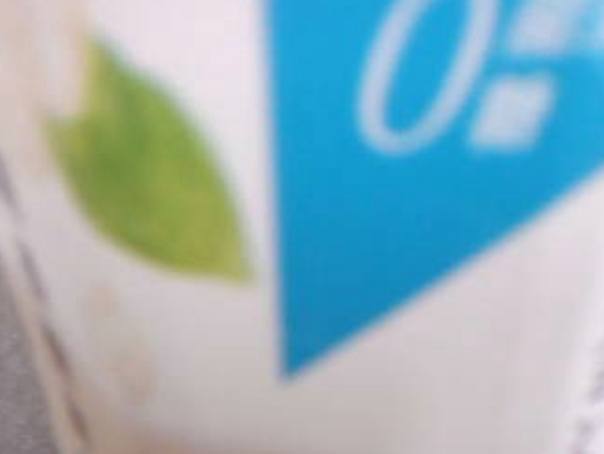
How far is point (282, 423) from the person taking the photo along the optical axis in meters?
0.057

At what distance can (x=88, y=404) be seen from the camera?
64 millimetres

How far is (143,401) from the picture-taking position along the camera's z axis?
0.197ft

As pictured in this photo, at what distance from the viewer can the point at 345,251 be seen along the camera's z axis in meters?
0.051

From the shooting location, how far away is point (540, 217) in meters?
0.049

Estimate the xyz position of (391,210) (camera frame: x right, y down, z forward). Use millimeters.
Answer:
(5, -1, 49)

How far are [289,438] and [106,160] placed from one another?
0.073ft

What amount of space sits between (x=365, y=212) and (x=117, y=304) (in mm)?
19

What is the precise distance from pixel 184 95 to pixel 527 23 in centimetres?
1.9

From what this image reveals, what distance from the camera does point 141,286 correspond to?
5.5 centimetres

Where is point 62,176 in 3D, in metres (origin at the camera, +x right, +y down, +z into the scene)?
(-0.015, -0.003, 0.054)

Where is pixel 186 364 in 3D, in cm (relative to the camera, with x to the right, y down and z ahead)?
(-0.8, 0.9, 5.7)

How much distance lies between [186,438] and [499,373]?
23mm

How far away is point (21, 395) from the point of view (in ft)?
0.778

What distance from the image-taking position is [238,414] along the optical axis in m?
0.058

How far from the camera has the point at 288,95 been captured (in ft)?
0.155

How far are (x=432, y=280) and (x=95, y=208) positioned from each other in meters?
0.021
